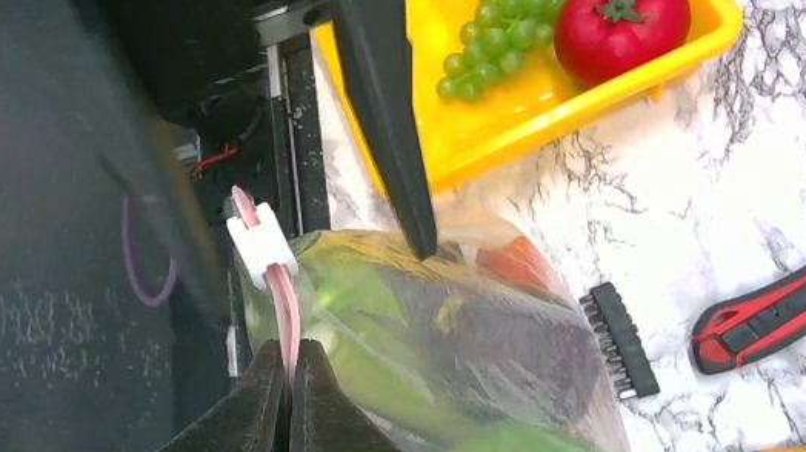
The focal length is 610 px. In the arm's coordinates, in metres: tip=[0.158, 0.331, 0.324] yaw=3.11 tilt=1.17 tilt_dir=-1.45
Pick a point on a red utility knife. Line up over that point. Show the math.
Red utility knife: at (739, 331)
Going straight down, the gripper lands at: (462, 409)
Error right in the image ≈ 0.172 m
Error up in the image ≈ 0.040 m
Image right, in the arm's axes = (cos(yaw), sin(yaw)) = (cos(3.11), sin(3.11)) = (-1.000, 0.032)
Image up, in the arm's axes = (-sin(yaw), cos(yaw)) = (-0.032, -1.000)
Move = error right × image right + error up × image up = 0.172 × (-1.000, 0.032) + 0.040 × (-0.032, -1.000) = (-0.173, -0.034) m
Goal = tip + move = (0.158, 0.331) + (-0.173, -0.034) = (-0.015, 0.297) m
Length of the move = √((-0.173)² + (-0.034)²) = 0.176 m
Lined up to begin with (within 0.02 m)? 0.176 ≥ 0.02, so no
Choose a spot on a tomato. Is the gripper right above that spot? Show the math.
Tomato: at (626, 16)
Going straight down, the gripper lands at: (462, 409)
Error right in the image ≈ 0.132 m
Error up in the image ≈ 0.237 m
Image right, in the arm's axes = (cos(yaw), sin(yaw)) = (cos(3.11), sin(3.11)) = (-1.000, 0.032)
Image up, in the arm's axes = (-sin(yaw), cos(yaw)) = (-0.032, -1.000)
Move = error right × image right + error up × image up = 0.132 × (-1.000, 0.032) + 0.237 × (-0.032, -1.000) = (-0.140, -0.233) m
Goal = tip + move = (0.158, 0.331) + (-0.140, -0.233) = (0.018, 0.098) m
Length of the move = √((-0.140)² + (-0.233)²) = 0.272 m
Lined up (within 0.02 m)? 0.272 ≥ 0.02, so no
